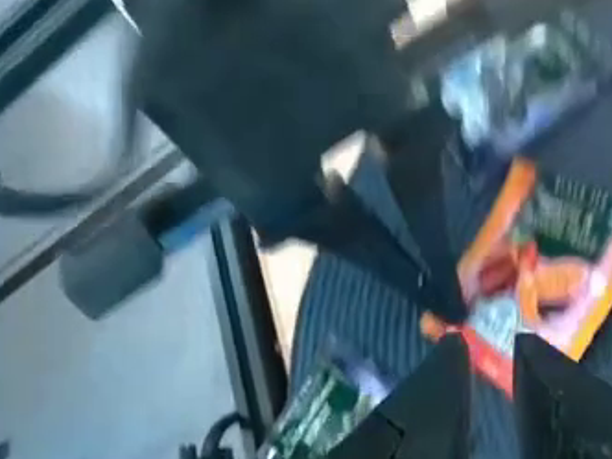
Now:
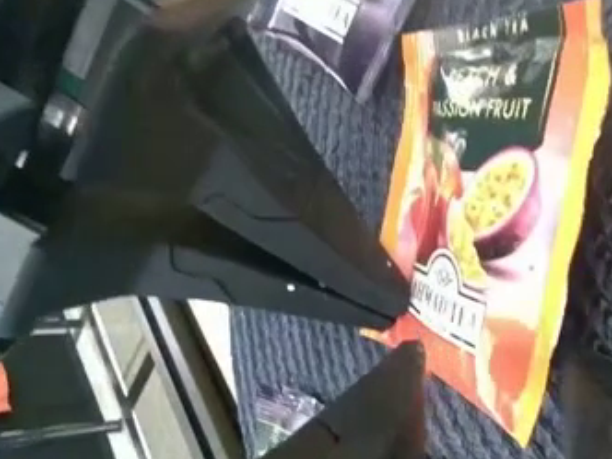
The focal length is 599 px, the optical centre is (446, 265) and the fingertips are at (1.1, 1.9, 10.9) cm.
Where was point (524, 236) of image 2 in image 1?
[567, 309]
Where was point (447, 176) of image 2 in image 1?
[525, 254]
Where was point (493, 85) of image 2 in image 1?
[573, 218]
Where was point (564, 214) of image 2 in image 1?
[596, 308]
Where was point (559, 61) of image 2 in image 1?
out of view
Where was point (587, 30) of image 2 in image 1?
out of view
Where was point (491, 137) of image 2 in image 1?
[564, 245]
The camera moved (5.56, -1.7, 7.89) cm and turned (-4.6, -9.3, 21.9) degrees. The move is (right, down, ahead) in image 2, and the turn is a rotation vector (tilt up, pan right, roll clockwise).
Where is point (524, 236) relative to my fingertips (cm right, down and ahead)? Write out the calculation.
Match in image 1: (567, 309)
Lens distortion: small
Without the rotation = (567, 309) rotated by (4.6, 9.3, -21.9) degrees = (669, 193)
Shift in x = 669 - 524 = 145 px
Pixels from centre = 669 - 446 = 223 px
Depth = (focal length * move right - pixels from centre * move ahead) / shift = (599 * 5.56 - 223 * 7.89) / 145 = (3330.44 - 1759.47) / 145 = 1570.97 / 145 = 10.8 cm
Right of the camera = (x - centre x) * depth / focal length = (524 - 446) * 10.8 / 599 = 1.4 cm
Down from the camera = (y - centre y) * depth / focal length = (236 - 265) * 10.8 / 599 = -0.5 cm
From the fingertips = (right, down, depth) - fingertips = (1.4, -0.5, 10.8) - (1.1, 1.9, 10.9) = (0.3, -2.4, -0.1) cm
Would closing now pinch that exact spot? no
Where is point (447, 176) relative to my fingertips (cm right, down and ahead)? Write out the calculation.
Match in image 1: (525, 254)
Lens distortion: small
Without the rotation = (525, 254) rotated by (4.6, 9.3, -21.9) degrees = (606, 157)
Shift in x = 606 - 447 = 159 px
Pixels from centre = 606 - 446 = 160 px
Depth = (focal length * move right - pixels from centre * move ahead) / shift = (599 * 5.56 - 160 * 7.89) / 159 = (3330.44 - 1262.4) / 159 = 2068.04 / 159 = 13.0 cm
Right of the camera = (x - centre x) * depth / focal length = (447 - 446) * 13.0 / 599 = 0.0 cm
Down from the camera = (y - centre y) * depth / focal length = (176 - 265) * 13.0 / 599 = -1.9 cm
From the fingertips = (right, down, depth) - fingertips = (0.0, -1.9, 13.0) - (1.1, 1.9, 10.9) = (-1.1, -3.8, 2.1) cm
Would closing now pinch that exact spot? no
